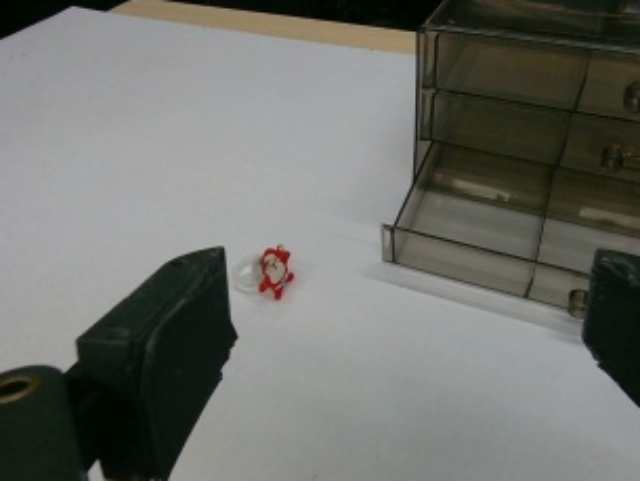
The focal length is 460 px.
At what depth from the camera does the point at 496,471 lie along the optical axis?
17.3 cm

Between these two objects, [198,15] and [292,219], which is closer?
[292,219]

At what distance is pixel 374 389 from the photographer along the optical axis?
0.204 m

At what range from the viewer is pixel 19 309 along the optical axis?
26.4 cm

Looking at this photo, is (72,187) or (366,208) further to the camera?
(72,187)

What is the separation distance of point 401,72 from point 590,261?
9.62 inches

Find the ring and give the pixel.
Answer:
[273,269]

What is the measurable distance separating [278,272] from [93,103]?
28.4 cm

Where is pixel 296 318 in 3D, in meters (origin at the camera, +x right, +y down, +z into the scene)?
(-0.011, 0.040, 0.237)

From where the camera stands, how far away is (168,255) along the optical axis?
279 mm

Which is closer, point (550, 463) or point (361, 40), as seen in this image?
point (550, 463)

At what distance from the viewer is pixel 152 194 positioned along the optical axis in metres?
0.322

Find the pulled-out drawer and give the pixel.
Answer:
(510, 238)

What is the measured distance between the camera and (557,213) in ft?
0.848

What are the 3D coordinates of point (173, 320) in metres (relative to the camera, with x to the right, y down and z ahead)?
(-0.022, 0.012, 0.073)

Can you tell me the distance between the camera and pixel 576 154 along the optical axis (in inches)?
8.84

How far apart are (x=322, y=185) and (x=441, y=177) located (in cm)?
7.9

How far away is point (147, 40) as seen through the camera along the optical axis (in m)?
0.507

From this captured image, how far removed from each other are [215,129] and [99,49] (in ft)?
0.742
